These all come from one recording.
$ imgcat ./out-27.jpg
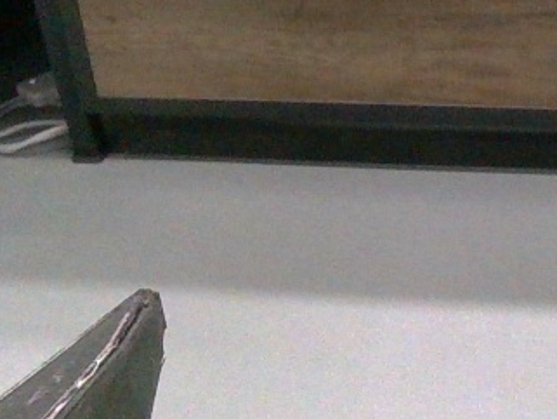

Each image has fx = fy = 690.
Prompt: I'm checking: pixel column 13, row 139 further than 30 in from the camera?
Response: yes

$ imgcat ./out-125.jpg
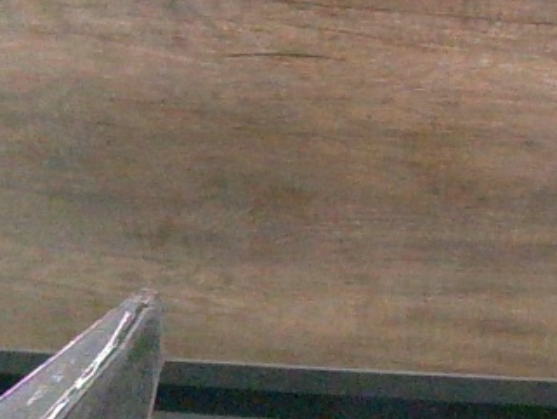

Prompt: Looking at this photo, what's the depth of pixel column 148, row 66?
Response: 18.5 in from the camera.

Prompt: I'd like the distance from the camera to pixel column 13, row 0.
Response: Roughly 18.2 in.

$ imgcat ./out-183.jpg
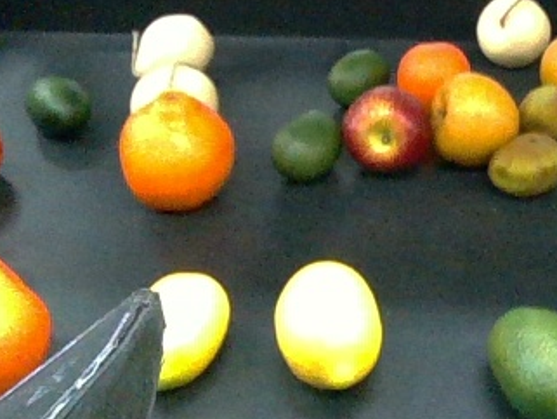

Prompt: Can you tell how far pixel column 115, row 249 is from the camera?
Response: The depth is 24.1 in.

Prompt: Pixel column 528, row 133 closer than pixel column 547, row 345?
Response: no

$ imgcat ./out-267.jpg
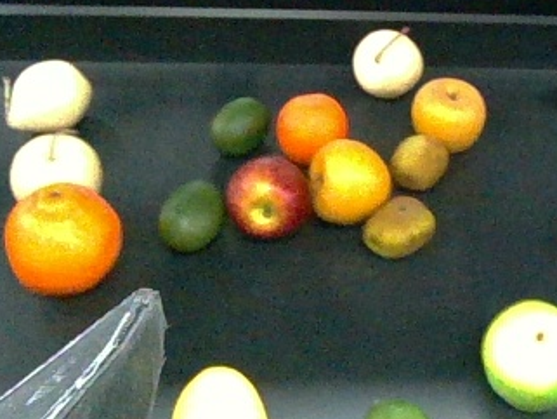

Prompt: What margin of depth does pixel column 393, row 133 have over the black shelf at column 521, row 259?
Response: It's 7.1 in farther away.

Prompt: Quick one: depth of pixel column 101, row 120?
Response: Approximately 34.8 in.

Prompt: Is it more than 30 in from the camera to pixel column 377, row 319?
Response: no

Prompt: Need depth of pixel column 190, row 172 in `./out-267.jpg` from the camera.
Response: Depth: 31.5 in.

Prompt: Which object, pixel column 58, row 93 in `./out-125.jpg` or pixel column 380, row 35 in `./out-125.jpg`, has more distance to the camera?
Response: pixel column 58, row 93 in `./out-125.jpg`

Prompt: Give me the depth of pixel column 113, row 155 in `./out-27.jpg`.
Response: Maybe 47.6 in.

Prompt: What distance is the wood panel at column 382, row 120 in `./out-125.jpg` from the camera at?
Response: The camera is 17.9 in from the wood panel at column 382, row 120 in `./out-125.jpg`.

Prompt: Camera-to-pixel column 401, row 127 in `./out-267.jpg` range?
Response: About 33.6 in.

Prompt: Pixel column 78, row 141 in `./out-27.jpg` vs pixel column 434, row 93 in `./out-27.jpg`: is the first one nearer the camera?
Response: no

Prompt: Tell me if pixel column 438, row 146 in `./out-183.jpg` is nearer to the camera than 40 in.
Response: yes

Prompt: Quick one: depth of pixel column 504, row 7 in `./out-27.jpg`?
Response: Somewhere near 35.4 in.

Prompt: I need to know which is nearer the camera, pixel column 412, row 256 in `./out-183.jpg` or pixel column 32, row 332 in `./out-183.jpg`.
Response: Pixel column 32, row 332 in `./out-183.jpg`, by the look of it.

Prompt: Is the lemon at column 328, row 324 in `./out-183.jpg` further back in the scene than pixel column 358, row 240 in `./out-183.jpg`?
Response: no

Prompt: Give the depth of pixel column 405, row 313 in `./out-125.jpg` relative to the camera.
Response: Roughly 21.9 in.

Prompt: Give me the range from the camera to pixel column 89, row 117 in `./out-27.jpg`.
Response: It's 45.9 in away.

